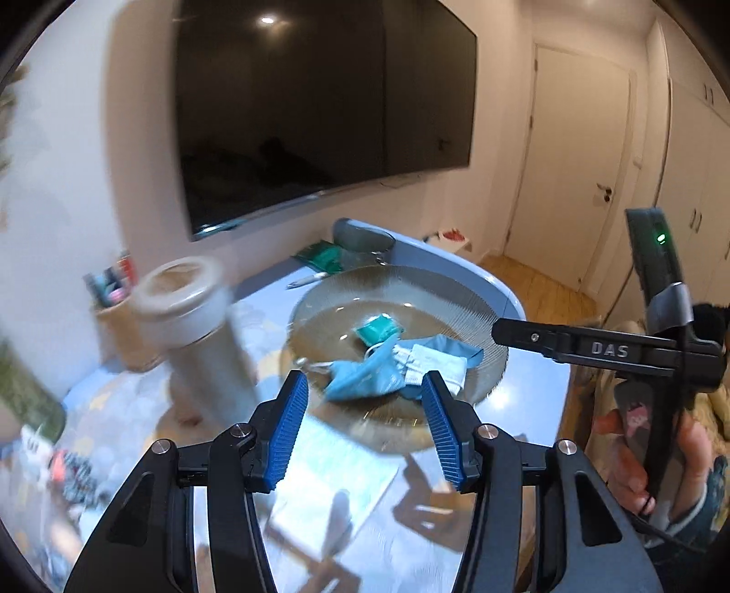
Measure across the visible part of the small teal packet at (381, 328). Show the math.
Real size ≈ 5.6 cm
Endpoints: (359, 338), (395, 322)
Apparent size = √((395 - 359)² + (338 - 322)²) = 39 px
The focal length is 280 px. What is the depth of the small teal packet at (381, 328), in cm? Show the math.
Depth = focal length · real size / apparent size = 280 · 5.6 / 39 = 40.2 cm
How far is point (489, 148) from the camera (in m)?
1.26
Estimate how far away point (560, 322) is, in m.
1.64
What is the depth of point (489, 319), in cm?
36.0
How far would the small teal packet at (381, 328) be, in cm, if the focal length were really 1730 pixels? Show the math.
Depth = focal length · real size / apparent size = 1730 · 5.6 / 39 = 248.4 cm
